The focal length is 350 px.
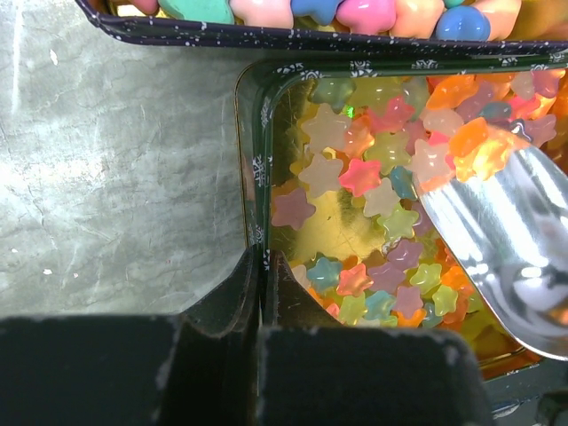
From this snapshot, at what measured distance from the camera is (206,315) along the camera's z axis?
7.8cm

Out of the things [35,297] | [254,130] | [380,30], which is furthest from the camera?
[35,297]

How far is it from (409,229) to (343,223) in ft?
0.134

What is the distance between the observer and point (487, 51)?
0.348ft

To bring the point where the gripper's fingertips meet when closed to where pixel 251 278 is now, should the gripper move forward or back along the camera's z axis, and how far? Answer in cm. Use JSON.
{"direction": "back", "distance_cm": 4.3}

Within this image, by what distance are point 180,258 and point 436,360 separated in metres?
0.151

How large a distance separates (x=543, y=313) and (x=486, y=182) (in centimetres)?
7.8

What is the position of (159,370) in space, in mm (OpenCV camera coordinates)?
(-11, 14, 32)

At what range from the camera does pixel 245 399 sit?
69mm

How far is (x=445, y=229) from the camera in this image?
7.34 inches

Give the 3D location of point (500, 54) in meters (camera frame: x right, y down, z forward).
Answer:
(0.069, -0.051, 0.109)

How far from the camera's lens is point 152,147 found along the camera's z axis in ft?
0.469

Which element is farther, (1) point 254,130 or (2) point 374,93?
(2) point 374,93

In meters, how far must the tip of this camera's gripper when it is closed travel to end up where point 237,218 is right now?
0.029

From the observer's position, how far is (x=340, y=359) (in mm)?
32

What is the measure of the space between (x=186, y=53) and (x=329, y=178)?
78 millimetres

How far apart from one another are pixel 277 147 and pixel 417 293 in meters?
0.130

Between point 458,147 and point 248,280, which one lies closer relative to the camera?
point 248,280

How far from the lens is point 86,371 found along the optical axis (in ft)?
0.102

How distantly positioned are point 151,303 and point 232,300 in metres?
0.103

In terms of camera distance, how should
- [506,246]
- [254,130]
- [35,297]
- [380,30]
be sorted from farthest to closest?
[506,246] → [35,297] → [380,30] → [254,130]

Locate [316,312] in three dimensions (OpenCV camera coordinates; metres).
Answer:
(0.008, 0.023, 0.083)

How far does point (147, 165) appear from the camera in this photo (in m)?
0.145

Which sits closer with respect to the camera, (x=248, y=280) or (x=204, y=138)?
(x=248, y=280)

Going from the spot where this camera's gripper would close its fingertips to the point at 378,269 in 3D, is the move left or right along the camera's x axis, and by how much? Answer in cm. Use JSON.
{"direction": "right", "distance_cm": 5.9}

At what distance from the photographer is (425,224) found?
0.619ft

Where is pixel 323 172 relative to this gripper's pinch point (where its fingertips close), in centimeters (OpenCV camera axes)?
(2.4, -3.7, 0.7)
